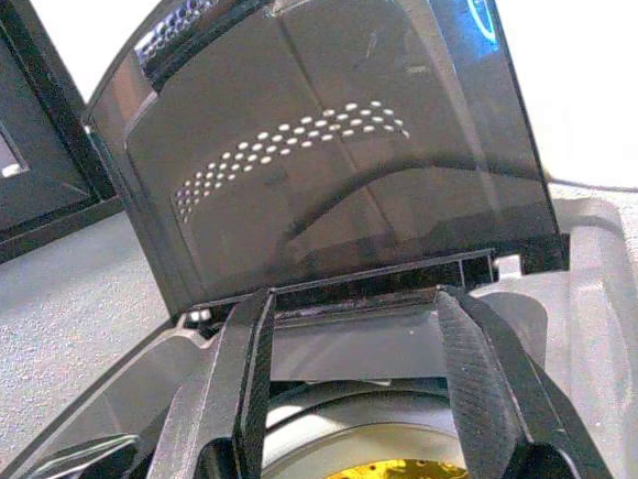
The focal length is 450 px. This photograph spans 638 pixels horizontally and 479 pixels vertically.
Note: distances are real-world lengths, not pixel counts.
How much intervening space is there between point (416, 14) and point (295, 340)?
303mm

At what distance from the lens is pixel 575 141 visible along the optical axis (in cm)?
40.4

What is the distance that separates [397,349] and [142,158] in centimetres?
34.3

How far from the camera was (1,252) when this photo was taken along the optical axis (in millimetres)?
559

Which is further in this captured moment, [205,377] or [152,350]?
[152,350]

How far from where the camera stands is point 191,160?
0.46 metres

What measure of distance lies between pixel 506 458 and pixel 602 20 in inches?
16.66

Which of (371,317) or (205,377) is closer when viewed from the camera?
(205,377)

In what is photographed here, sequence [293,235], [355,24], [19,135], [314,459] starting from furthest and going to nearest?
[19,135]
[314,459]
[293,235]
[355,24]

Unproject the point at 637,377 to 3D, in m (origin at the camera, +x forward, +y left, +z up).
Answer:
(0.184, -0.129, -0.056)

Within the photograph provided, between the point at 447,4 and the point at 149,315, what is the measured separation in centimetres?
60.7

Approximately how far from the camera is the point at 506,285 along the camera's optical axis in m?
0.28

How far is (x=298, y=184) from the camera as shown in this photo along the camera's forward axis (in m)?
0.41

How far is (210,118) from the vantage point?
0.43 meters

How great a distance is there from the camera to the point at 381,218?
1.224 ft

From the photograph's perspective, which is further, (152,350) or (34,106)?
(34,106)

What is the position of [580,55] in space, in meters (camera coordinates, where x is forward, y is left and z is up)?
(0.388, -0.222, 0.156)

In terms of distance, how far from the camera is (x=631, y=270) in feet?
0.89

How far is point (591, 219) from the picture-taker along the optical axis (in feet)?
0.97

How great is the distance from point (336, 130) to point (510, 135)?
0.14 metres

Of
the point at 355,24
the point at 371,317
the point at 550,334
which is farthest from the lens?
the point at 371,317

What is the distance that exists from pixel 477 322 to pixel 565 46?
0.40 metres

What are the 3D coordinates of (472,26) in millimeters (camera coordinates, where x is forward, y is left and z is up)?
(284, -96, 133)
